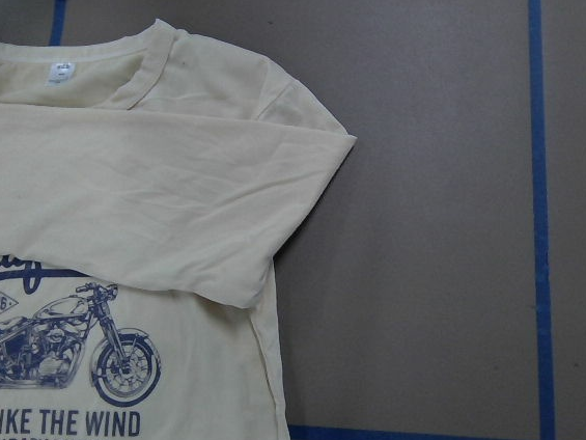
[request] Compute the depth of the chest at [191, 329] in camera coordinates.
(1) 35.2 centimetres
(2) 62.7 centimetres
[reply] (1)
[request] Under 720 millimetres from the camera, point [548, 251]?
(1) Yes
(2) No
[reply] (1)
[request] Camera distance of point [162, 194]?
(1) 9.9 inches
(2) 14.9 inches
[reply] (2)
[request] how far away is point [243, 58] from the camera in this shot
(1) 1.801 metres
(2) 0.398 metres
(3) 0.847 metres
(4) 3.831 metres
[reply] (2)
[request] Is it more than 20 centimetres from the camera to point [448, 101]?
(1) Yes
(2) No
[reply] (1)
